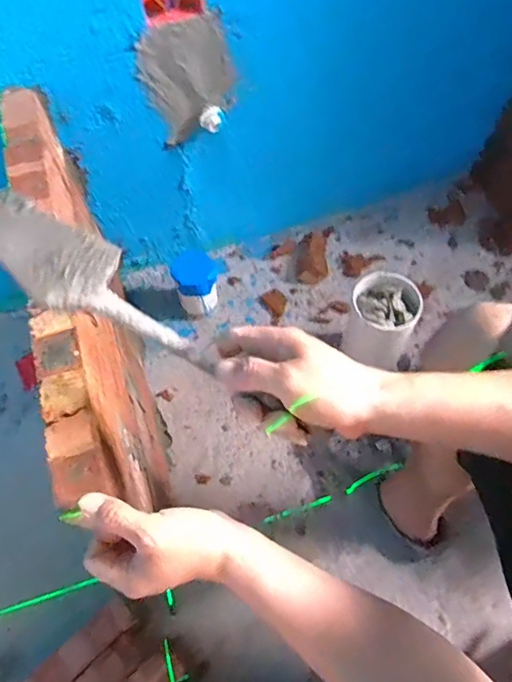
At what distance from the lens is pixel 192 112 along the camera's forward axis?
0.781m

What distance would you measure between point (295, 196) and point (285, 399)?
972 mm

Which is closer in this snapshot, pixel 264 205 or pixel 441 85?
pixel 441 85

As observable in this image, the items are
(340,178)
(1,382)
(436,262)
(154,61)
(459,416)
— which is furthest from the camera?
(340,178)

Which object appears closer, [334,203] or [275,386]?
[275,386]

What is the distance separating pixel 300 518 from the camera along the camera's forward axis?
850mm

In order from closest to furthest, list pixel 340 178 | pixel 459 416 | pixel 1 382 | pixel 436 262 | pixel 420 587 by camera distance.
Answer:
1. pixel 459 416
2. pixel 420 587
3. pixel 1 382
4. pixel 436 262
5. pixel 340 178

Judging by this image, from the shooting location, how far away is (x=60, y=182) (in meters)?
0.663

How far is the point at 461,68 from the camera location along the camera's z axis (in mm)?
999

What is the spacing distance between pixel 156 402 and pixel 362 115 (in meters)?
0.779

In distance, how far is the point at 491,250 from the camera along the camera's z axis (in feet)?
3.595

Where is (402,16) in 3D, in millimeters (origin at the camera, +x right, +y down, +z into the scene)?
(288, -640, 992)

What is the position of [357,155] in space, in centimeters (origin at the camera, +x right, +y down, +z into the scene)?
(23.8, -43.5, 118.3)

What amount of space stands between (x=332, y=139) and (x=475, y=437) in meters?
0.965

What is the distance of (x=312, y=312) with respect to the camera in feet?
3.376

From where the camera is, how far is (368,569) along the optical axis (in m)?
0.803

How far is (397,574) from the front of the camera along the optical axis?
797mm

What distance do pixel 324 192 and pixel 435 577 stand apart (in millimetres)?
874

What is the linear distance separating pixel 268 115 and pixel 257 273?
37.8 cm

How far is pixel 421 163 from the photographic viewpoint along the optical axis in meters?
1.138

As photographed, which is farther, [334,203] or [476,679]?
[334,203]

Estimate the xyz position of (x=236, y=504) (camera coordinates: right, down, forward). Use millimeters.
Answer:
(-33, 277, 851)

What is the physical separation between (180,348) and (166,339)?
14mm
